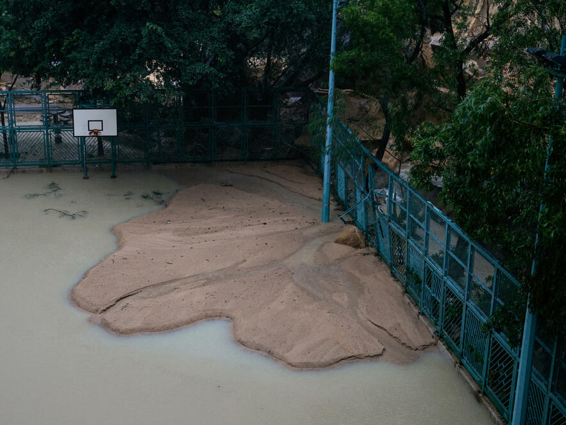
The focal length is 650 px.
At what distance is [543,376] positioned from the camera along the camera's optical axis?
828 cm

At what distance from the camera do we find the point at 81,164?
20.9 metres

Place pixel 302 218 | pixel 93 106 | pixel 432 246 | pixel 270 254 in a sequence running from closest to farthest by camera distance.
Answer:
pixel 432 246 < pixel 270 254 < pixel 302 218 < pixel 93 106

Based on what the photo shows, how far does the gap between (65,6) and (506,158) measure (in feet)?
50.0

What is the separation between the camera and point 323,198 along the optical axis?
1662cm

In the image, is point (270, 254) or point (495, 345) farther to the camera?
point (270, 254)

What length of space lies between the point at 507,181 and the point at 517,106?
2.58 ft

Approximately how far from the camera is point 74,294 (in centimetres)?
1301

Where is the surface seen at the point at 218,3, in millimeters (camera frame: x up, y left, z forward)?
(6455, 1988, 20175)

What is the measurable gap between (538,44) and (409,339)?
210 inches

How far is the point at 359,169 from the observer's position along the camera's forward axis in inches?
624

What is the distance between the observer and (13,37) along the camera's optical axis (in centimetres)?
1886

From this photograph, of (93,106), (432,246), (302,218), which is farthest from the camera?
(93,106)

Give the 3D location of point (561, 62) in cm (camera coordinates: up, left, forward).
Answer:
(154, -285, 671)

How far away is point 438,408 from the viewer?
9.76m

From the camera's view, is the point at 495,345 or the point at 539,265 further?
the point at 495,345

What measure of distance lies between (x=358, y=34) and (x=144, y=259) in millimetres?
6867

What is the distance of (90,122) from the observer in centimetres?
1957

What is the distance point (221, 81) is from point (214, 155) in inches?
113

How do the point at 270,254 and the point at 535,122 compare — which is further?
the point at 270,254

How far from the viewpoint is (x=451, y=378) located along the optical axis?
10533 mm

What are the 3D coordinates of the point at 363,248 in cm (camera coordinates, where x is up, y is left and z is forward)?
(-81, -181, 1461)

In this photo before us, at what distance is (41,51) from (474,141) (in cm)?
1604
